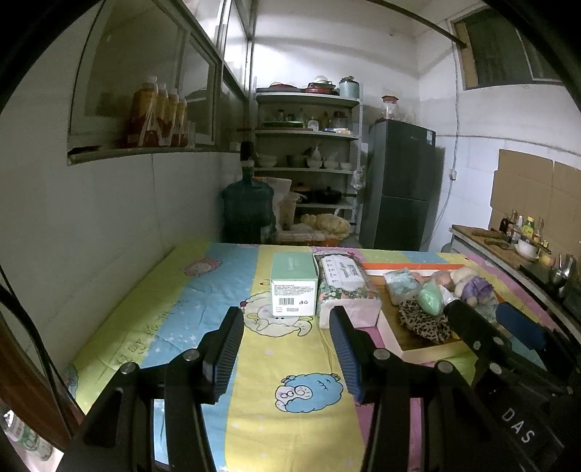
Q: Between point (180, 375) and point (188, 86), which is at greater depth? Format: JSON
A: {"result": "point (188, 86)"}
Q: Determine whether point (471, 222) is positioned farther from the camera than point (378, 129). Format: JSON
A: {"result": false}
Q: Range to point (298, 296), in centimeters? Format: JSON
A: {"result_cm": 30.7}
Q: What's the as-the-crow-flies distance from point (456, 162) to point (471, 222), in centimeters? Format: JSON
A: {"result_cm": 60.7}
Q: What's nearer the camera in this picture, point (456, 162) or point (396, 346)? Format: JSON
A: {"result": "point (396, 346)"}
